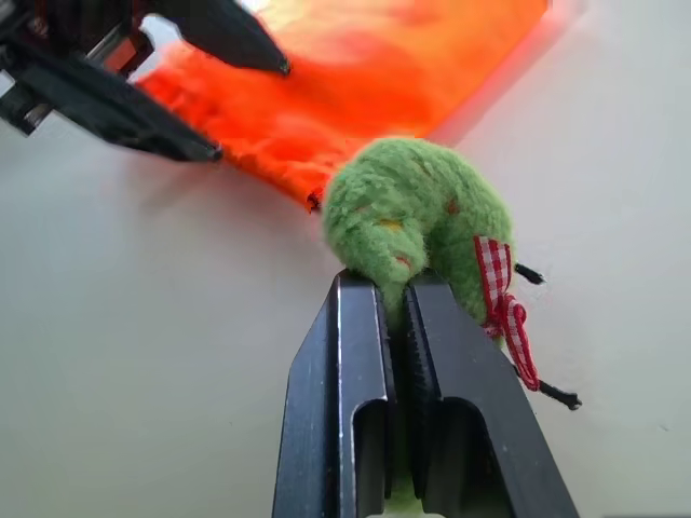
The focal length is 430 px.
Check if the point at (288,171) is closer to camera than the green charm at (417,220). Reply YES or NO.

NO.

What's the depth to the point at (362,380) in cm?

6.0cm.

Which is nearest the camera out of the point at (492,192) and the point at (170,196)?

The point at (492,192).

